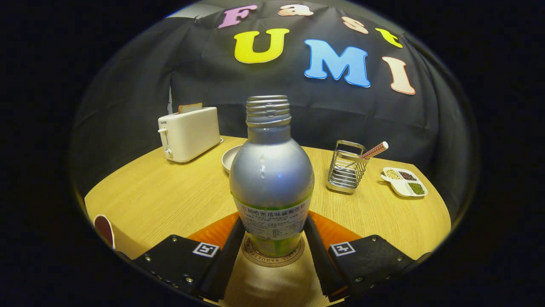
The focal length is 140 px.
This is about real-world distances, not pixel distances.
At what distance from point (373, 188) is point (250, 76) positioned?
697 millimetres

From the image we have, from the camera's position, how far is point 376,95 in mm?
425

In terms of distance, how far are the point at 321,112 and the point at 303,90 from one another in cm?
13.3

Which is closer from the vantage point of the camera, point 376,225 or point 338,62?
point 376,225

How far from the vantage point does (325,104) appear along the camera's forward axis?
1.704 ft

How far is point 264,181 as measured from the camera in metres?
0.075

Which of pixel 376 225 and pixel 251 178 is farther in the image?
pixel 376 225

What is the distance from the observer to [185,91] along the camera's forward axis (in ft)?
2.174

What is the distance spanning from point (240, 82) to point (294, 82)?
258 millimetres

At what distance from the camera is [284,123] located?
7.9 centimetres

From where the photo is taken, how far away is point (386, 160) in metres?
0.433

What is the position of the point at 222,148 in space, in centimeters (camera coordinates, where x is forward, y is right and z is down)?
(49.3, -19.8, -4.7)

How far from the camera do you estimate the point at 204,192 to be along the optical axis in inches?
10.63

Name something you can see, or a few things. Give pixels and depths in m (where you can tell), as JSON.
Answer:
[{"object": "striped straw", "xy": [374, 150], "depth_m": 0.197}, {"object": "cup", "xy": [104, 230]}, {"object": "wooden table", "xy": [162, 192], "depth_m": 0.252}, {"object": "round cork coaster", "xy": [272, 261], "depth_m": 0.120}, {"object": "white plate", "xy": [229, 158]}, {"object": "wire holder", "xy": [345, 168]}]

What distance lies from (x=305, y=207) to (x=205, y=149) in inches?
17.87

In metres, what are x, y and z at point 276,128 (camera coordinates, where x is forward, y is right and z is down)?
(0.078, 0.000, -0.020)

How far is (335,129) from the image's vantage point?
55.4 cm

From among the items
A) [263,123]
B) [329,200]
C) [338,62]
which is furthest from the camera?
[338,62]
